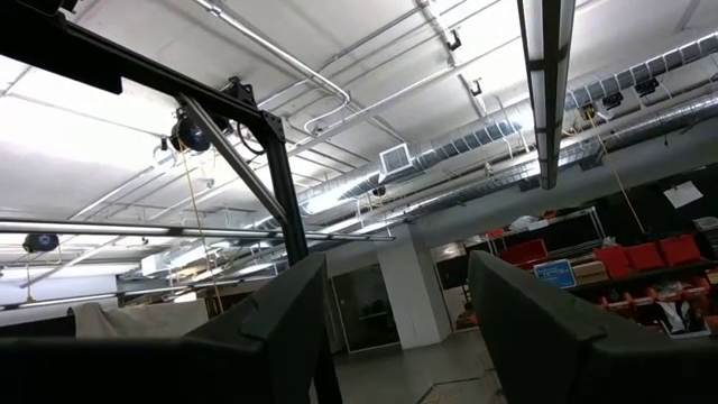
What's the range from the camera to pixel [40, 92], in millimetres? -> 2308 mm.
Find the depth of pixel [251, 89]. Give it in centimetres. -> 278.0 cm.
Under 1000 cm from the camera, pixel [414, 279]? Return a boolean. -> True
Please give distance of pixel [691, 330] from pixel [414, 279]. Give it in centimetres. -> 413.5 cm.
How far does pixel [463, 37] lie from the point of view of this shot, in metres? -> 2.901 m.
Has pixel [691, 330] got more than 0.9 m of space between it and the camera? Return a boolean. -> True
